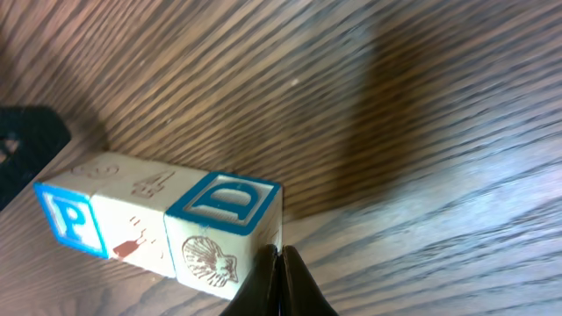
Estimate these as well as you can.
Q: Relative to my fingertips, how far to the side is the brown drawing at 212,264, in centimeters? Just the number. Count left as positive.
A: 2.1
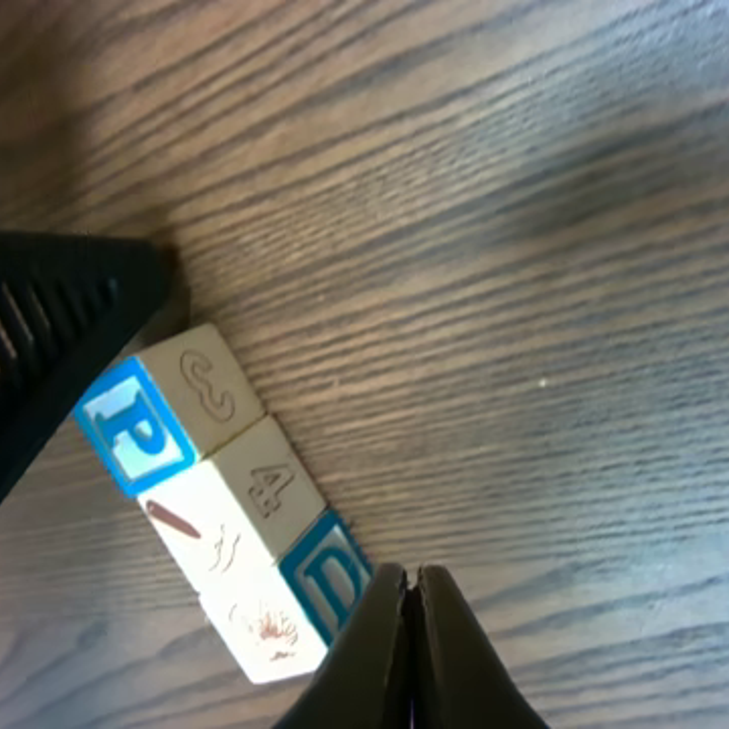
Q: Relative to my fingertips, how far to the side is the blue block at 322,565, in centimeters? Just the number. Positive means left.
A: 2.3
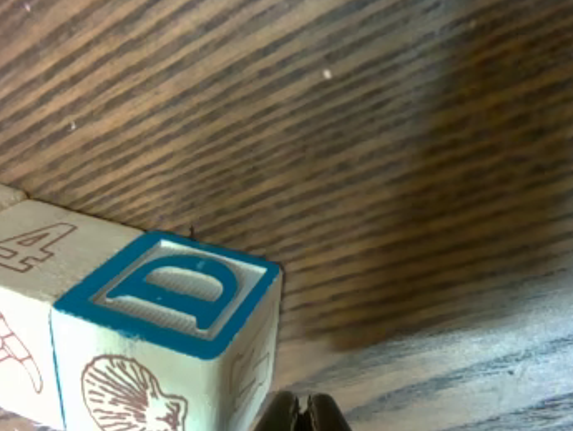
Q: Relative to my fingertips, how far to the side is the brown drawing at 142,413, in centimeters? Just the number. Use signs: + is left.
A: 2.6
